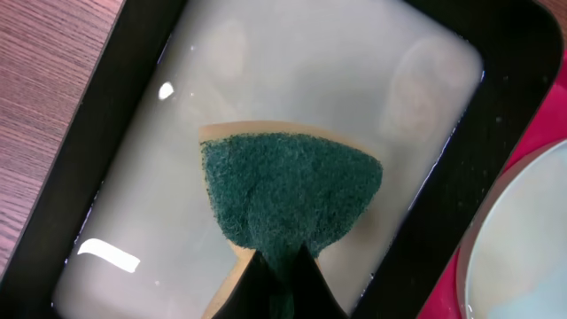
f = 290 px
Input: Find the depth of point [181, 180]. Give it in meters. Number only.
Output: 0.165
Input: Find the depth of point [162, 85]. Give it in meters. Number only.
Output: 0.156
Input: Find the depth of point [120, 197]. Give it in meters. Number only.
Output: 0.162
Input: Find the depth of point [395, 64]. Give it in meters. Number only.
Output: 0.167
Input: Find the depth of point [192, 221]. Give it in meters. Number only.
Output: 0.169
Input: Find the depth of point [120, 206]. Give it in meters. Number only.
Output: 0.163
